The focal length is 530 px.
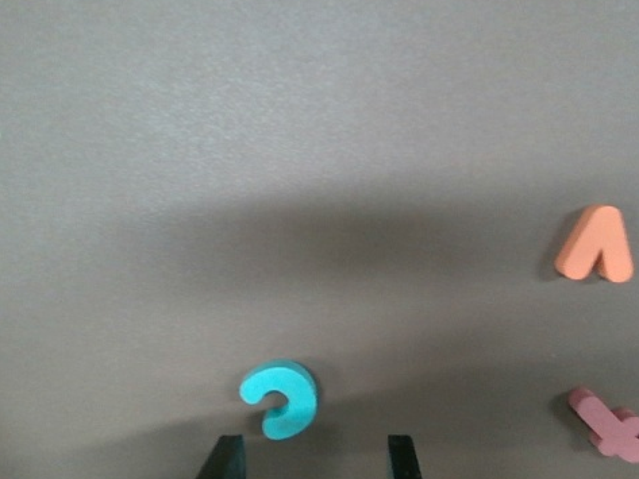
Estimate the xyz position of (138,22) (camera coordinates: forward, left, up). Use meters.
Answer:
(0.158, 0.053, 0.063)

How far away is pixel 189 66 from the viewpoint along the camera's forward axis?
16.0cm

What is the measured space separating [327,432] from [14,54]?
151mm

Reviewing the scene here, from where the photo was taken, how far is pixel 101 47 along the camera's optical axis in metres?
0.159

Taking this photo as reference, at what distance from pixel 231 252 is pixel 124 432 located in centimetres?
7.1

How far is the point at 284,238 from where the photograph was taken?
0.166m

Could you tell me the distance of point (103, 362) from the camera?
6.73 inches

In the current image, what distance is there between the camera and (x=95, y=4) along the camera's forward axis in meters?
0.157

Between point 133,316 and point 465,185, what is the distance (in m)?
0.114

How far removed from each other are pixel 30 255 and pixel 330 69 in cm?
10.9

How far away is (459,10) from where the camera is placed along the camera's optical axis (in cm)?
15.7

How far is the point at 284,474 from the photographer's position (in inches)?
6.94

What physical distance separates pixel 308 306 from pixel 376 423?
4.7 cm

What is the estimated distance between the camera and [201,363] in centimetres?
17.1

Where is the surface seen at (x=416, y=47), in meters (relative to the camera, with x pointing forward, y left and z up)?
(0.159, -0.029, 0.058)

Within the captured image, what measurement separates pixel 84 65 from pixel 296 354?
109 mm

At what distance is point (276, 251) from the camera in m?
0.167

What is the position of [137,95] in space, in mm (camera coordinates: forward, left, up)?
(161, 54, 43)
